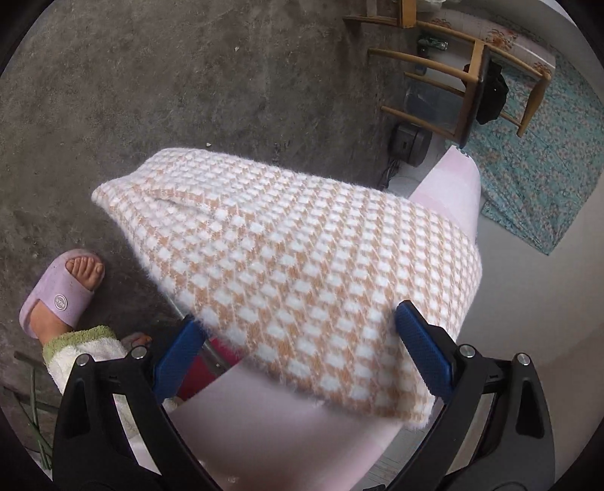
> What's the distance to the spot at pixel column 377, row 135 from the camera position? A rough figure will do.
1.01 m.
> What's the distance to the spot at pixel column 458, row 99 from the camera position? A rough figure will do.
0.90 m.
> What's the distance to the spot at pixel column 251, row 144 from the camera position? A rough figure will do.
0.52 m.
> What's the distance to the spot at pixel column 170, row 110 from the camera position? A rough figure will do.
0.32 m.
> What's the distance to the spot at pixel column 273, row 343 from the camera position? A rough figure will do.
0.09 m.
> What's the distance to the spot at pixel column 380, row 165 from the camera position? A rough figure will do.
1.24 m.
